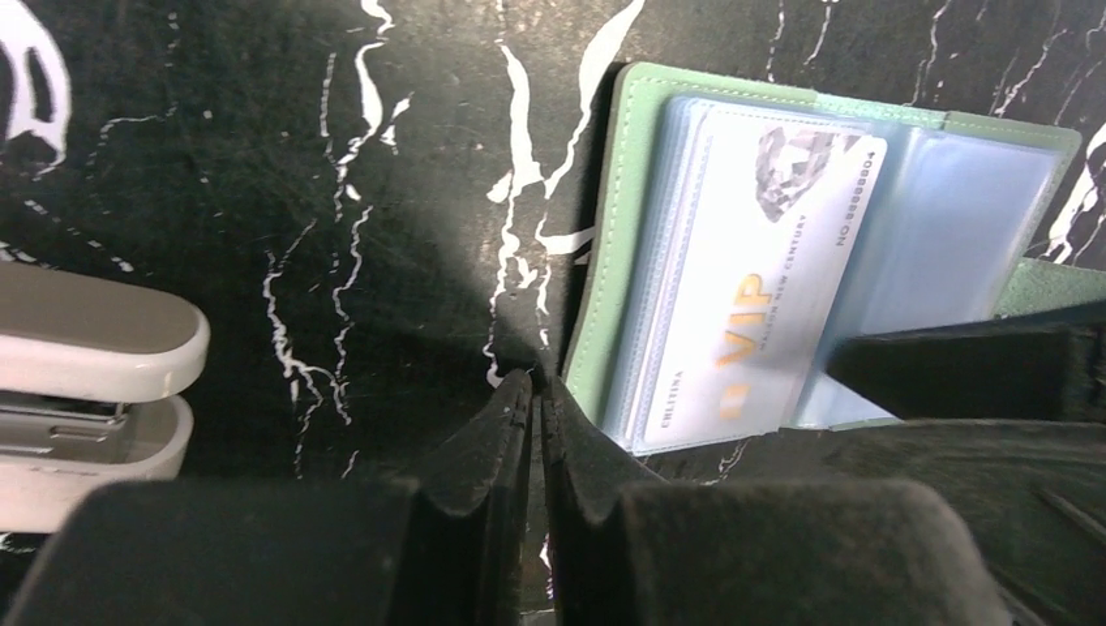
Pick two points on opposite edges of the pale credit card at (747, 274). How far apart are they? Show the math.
Real size: about 9.0 cm
Edge pixels: (693, 444), (799, 117)
Apparent size = sqrt((799 - 693)^2 + (444 - 117)^2) = 344 px
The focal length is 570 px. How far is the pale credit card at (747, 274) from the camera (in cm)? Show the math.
Distance from the camera = focal length * real size / apparent size = 570 * 9.0 / 344 = 14.9 cm
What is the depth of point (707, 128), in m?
0.122
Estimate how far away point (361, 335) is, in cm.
13.1
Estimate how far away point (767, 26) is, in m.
0.133
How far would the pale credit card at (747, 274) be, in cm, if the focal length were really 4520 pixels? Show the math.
Distance from the camera = focal length * real size / apparent size = 4520 * 9.0 / 344 = 118.3 cm
